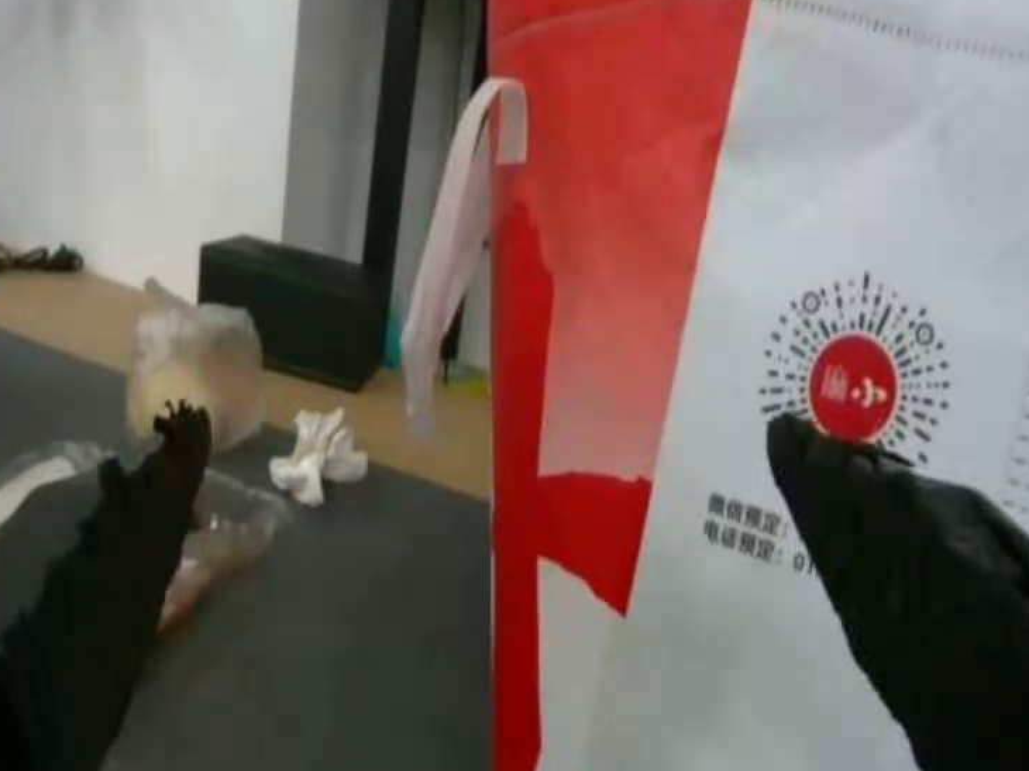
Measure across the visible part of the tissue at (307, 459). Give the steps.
Physical size ≈ 7.6 cm
Edge pixels: (272, 483), (349, 433)
Size in the image = √((349 - 272)² + (483 - 433)²) = 92 px
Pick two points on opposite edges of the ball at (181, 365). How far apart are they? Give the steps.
Physical size ≈ 10.2 cm
Edge pixels: (131, 362), (262, 372)
Size in the image = √((262 - 131)² + (372 - 362)²) = 131 px
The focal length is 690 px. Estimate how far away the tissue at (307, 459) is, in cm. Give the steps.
Depth = focal length × physical size / size in the image = 690 × 7.6 / 92 = 57.0 cm
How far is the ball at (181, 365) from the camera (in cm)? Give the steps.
Depth = focal length × physical size / size in the image = 690 × 10.2 / 131 = 53.7 cm
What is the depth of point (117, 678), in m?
0.088
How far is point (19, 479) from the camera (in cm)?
46.2
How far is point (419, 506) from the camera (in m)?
0.568
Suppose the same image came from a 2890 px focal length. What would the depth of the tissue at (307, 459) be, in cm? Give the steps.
Depth = focal length × physical size / size in the image = 2890 × 7.6 / 92 = 238.7 cm
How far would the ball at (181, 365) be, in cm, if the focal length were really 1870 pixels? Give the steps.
Depth = focal length × physical size / size in the image = 1870 × 10.2 / 131 = 145.6 cm
